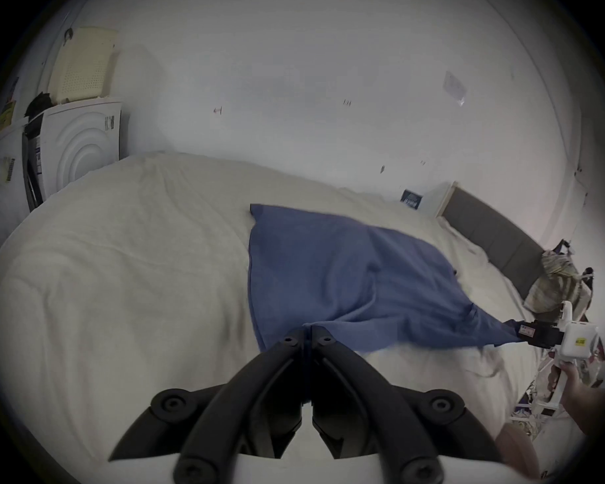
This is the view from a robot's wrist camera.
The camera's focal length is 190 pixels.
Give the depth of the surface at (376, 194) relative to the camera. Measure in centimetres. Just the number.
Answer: 104.9
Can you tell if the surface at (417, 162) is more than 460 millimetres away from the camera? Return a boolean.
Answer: True
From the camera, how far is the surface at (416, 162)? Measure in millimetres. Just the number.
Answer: 997
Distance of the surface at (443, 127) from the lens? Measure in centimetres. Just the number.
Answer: 85.1
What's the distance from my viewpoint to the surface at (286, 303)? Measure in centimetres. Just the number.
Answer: 24.7
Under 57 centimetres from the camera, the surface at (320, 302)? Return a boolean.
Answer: True
